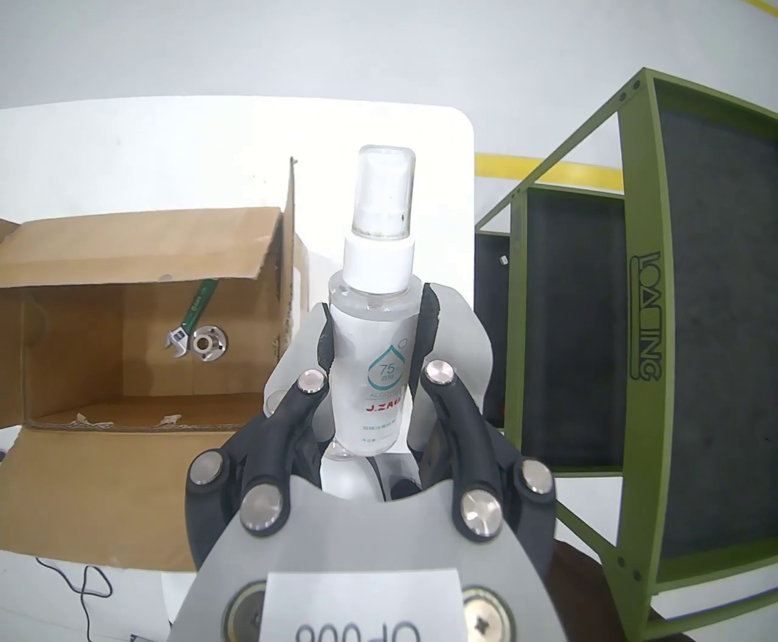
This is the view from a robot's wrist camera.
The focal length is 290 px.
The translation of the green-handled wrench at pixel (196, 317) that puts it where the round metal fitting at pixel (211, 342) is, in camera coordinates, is 30mm to the right, 39mm down and 9mm back.
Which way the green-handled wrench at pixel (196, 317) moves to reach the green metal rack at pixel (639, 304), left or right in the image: right.
